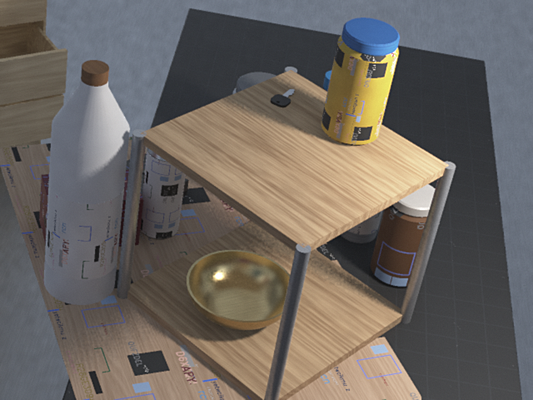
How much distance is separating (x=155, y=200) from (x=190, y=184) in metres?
0.158

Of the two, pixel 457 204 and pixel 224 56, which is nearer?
pixel 457 204

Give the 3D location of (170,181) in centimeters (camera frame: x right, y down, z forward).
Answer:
(-12.3, -2.4, 153.1)

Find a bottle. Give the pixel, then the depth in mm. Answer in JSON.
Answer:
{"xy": [86, 191], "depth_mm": 1365}

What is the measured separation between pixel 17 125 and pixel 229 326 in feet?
5.409

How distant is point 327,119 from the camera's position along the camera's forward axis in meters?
1.389

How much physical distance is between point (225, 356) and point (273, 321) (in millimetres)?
71

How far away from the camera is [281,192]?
1301 millimetres

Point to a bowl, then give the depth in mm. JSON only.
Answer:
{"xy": [238, 288], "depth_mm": 1511}

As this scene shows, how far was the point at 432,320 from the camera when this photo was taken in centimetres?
154.3

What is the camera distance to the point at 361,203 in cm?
130.6

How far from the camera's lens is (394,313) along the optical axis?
1.524 meters

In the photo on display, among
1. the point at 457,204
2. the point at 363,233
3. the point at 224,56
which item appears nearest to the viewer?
the point at 363,233

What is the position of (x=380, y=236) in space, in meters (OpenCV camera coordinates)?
(0.148, 0.047, 1.564)

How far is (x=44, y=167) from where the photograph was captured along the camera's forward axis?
1.682 meters

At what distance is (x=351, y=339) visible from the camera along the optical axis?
4.831 ft

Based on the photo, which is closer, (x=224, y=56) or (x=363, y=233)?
(x=363, y=233)

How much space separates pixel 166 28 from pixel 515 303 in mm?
1507

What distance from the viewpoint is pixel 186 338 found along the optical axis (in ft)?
4.695
